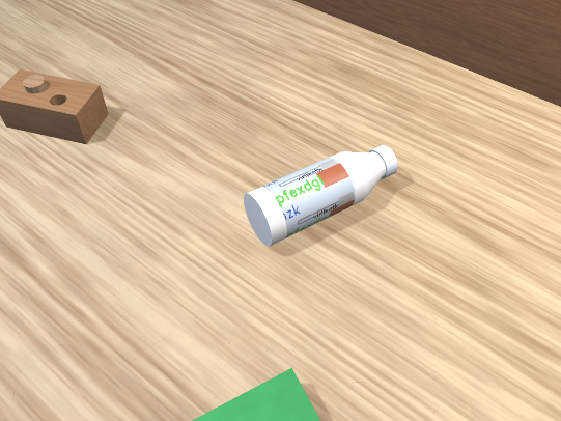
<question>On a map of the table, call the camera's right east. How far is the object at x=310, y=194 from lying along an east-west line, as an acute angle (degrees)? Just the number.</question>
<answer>31</answer>
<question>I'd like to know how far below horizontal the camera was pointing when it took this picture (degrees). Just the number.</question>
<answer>53</answer>
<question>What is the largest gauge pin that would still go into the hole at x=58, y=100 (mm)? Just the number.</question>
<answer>17</answer>
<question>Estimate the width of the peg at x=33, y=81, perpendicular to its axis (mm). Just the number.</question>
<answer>21</answer>
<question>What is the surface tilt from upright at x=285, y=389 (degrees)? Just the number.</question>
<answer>90</answer>
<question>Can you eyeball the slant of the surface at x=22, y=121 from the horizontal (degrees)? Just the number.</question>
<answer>90</answer>
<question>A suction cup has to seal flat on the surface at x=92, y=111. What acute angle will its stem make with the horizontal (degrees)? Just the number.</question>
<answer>0</answer>
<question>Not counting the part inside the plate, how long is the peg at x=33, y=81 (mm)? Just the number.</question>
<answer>8</answer>
